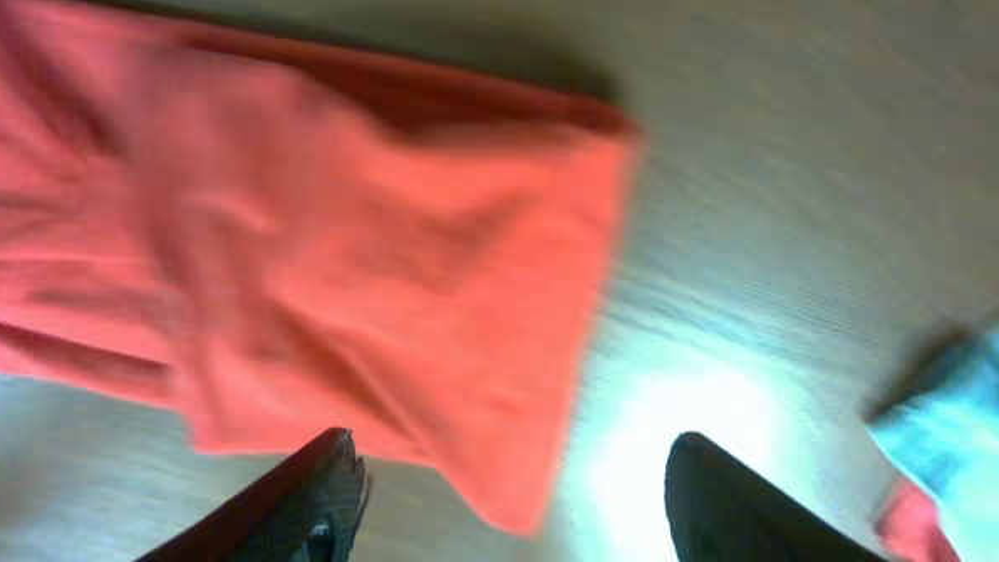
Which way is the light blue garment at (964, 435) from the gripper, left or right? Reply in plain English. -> Relative to my fingers, the light blue garment is on my right.
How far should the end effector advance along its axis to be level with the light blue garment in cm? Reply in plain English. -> Measured along the approach axis, the fingertips are short of the light blue garment by 11.3 centimeters.
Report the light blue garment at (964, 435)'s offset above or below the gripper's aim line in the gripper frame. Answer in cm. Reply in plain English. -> The up/down offset of the light blue garment at (964, 435) from the tool axis, in the end effector's frame, is 9.8 centimeters down.
